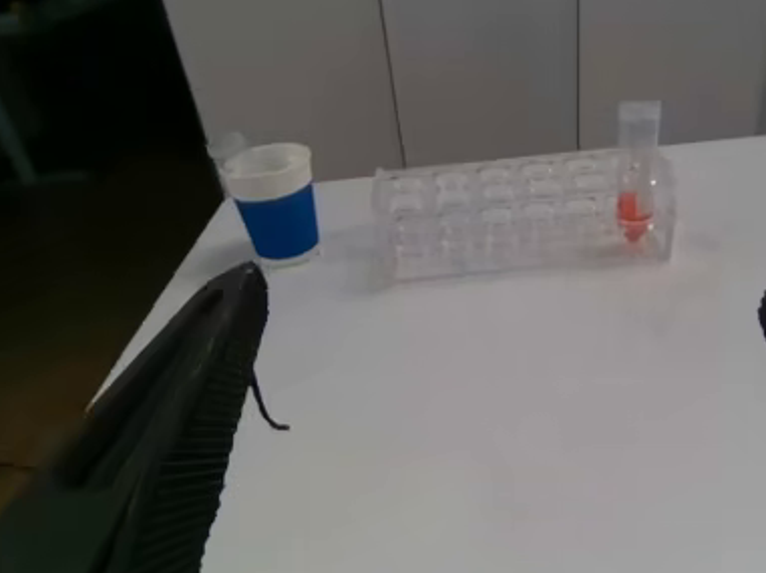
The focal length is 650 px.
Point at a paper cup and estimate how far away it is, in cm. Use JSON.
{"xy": [266, 173], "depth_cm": 53.1}
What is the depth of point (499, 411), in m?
0.40
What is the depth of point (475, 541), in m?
0.33
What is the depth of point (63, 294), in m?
2.20
